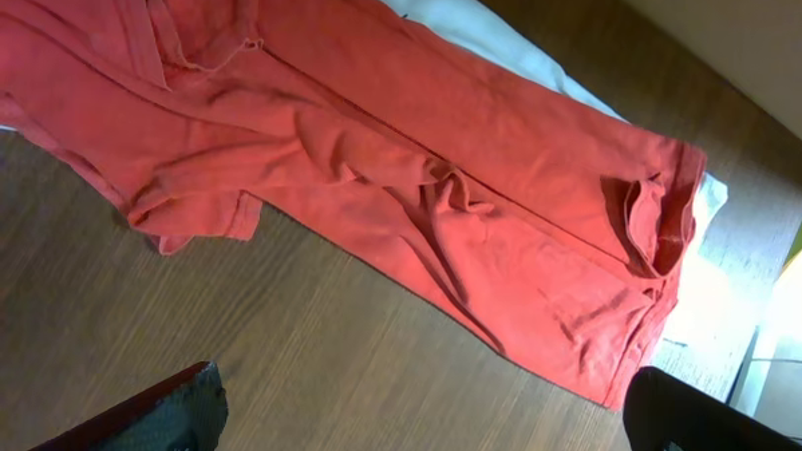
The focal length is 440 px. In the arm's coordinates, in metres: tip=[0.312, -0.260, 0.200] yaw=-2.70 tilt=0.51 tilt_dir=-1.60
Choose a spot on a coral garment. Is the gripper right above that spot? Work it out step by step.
Coral garment: at (224, 99)
Where the gripper would land: (350, 282)
Error right in the picture: about -0.081 m
Error up in the picture: about 0.118 m
Picture right, in the arm's axes = (cos(yaw), sin(yaw)) = (cos(-2.70), sin(-2.70)) = (-0.904, -0.427)
Picture up, in the arm's axes = (-sin(yaw), cos(yaw)) = (0.427, -0.904)
Move = error right * picture right + error up * picture up = -0.081 * (-0.904, -0.427) + 0.118 * (0.427, -0.904) = (0.124, -0.072) m
Goal = tip + move = (0.312, -0.260) + (0.124, -0.072) = (0.436, -0.332) m
Length of the move = sqrt(0.124^2 + (-0.072)^2) = 0.143 m
Lined up (within 0.02 m)? 0.143 >= 0.02, so no
